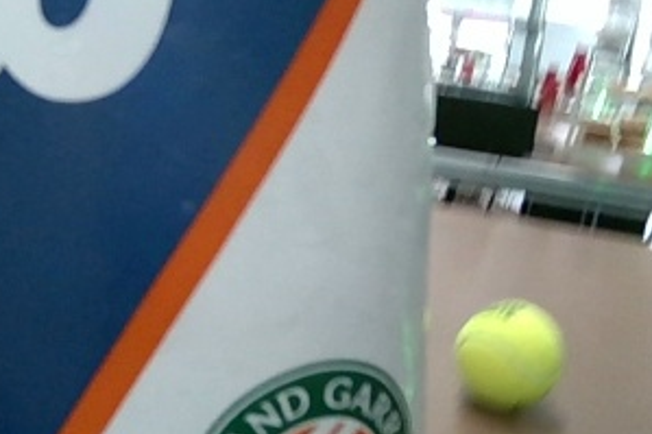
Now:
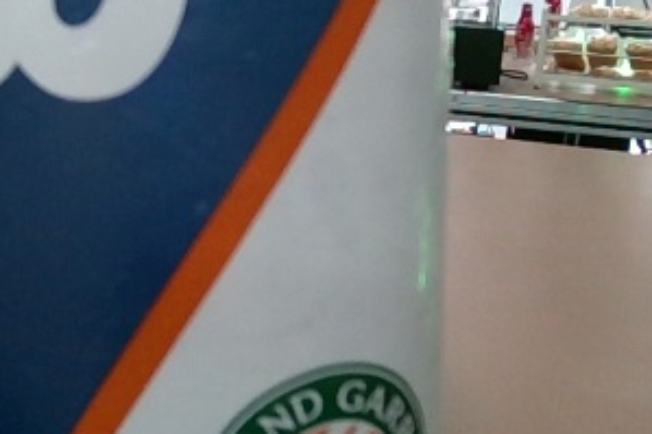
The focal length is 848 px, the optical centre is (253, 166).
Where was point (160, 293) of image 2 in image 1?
moved
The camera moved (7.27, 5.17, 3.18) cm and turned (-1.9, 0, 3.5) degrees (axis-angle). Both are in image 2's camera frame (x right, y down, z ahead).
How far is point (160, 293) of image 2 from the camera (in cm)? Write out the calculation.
Match in image 1: it moved, so can't triangulate
Depth ~ 7.2 cm
